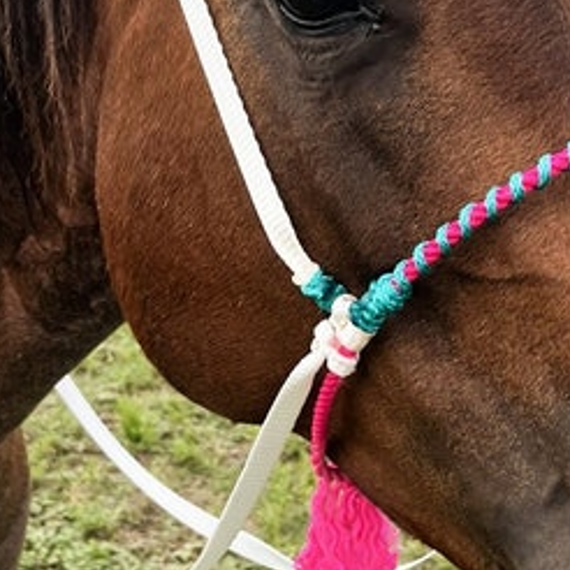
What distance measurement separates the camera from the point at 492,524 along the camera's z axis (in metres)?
1.43

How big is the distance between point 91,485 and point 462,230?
3.85 m

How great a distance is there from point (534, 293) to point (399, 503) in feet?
1.17

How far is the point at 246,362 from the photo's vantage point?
1604 millimetres

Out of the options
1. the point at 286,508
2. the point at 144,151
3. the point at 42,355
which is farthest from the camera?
the point at 286,508

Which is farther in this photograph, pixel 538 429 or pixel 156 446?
pixel 156 446

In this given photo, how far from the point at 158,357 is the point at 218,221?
25cm

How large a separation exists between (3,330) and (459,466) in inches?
31.5

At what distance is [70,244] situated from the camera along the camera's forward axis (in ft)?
6.01

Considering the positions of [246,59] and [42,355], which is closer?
[246,59]

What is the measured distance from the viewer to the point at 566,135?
4.35 ft

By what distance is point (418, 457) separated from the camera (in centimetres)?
148

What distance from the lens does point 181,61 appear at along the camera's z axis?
1.54 meters

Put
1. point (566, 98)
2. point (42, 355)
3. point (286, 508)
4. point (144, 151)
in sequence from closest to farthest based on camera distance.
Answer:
point (566, 98) → point (144, 151) → point (42, 355) → point (286, 508)

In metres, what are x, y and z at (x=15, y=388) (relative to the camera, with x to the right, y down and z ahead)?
(-0.42, 0.16, 1.98)

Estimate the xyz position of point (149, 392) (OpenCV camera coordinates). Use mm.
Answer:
(-616, 485, 5769)

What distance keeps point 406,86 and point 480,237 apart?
0.61 feet

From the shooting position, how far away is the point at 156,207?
62.6 inches

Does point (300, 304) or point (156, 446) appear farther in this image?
point (156, 446)

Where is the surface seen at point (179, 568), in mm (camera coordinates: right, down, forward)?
(-367, 986, 4490)

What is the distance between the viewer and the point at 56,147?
179 cm

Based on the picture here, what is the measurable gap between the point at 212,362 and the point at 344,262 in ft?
0.90

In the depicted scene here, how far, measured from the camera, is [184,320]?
163cm
